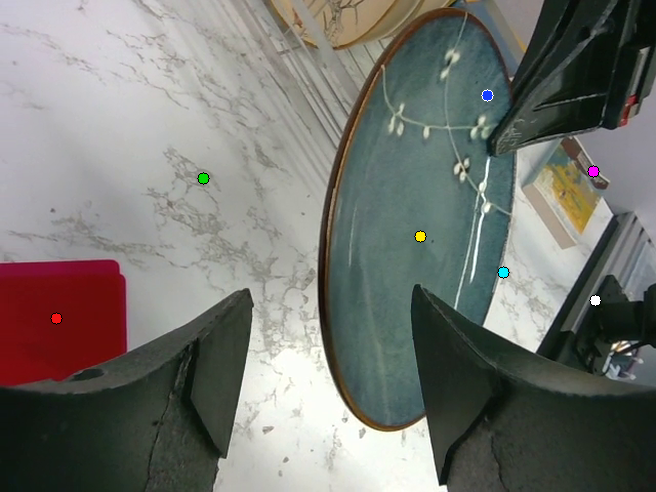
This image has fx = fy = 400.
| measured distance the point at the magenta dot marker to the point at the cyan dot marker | 33.3 cm |
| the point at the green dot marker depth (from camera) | 39.1 cm |
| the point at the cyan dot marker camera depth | 58.3 cm |
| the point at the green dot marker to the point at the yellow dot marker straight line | 25.2 cm |
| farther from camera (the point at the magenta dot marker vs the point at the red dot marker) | the point at the magenta dot marker |
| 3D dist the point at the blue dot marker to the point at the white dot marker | 59.1 cm |
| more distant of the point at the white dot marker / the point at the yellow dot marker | the point at the white dot marker |
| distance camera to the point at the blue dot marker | 23.4 cm |
